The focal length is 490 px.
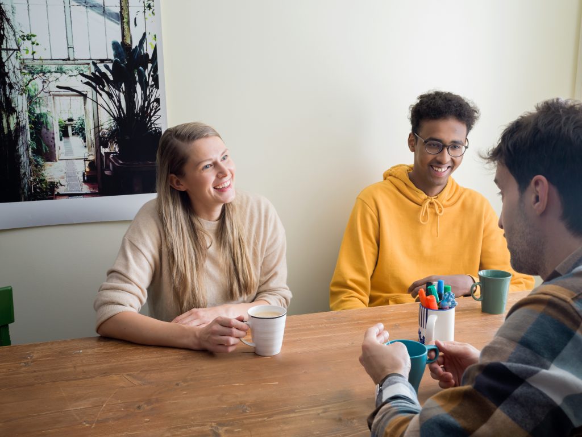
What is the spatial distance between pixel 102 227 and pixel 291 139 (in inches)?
35.5

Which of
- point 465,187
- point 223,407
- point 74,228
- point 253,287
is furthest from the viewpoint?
point 465,187

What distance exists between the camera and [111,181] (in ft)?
6.61

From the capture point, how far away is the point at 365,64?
7.43 feet

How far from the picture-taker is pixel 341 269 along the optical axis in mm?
2008

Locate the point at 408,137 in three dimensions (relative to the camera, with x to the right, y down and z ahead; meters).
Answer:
(0.53, -0.37, 2.25)

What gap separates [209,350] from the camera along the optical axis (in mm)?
1223

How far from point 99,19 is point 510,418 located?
191 centimetres

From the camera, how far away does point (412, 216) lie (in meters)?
2.09

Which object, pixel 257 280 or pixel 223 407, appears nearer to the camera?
pixel 223 407

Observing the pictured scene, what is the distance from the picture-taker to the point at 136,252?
1518 millimetres

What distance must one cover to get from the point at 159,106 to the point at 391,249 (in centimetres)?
112

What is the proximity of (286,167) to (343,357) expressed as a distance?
47.4 inches

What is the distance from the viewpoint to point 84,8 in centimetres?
187

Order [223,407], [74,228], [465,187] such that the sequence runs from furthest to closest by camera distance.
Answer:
[465,187] → [74,228] → [223,407]

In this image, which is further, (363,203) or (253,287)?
(363,203)

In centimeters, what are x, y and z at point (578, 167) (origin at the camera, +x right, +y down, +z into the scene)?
(44, -8, 76)

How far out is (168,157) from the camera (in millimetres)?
1682

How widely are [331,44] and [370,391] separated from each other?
1628 millimetres

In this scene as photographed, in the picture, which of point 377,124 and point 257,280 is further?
point 377,124

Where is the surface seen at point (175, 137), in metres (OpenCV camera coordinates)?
(-0.39, -0.28, 1.67)

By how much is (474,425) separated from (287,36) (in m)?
1.83

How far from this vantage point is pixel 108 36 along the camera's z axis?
1906 millimetres
